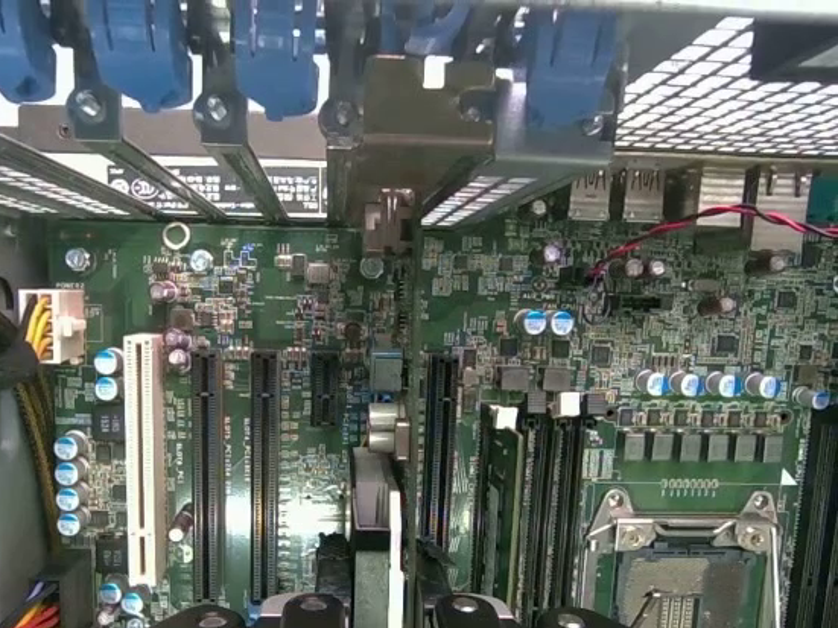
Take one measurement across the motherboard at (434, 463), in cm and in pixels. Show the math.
Real span ~ 26.9 cm
Edges: (64, 475), (805, 453)
Span in the image = sqrt((805 - 64)**2 + (475 - 453)**2) = 741 px
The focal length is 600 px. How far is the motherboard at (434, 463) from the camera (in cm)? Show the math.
Distance from the camera = focal length * real span / span in the image = 600 * 26.9 / 741 = 21.8 cm
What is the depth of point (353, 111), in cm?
9.7
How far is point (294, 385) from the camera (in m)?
0.21
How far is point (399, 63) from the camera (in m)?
0.09
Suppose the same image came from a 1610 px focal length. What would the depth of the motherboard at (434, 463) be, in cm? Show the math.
Distance from the camera = focal length * real span / span in the image = 1610 * 26.9 / 741 = 58.4 cm
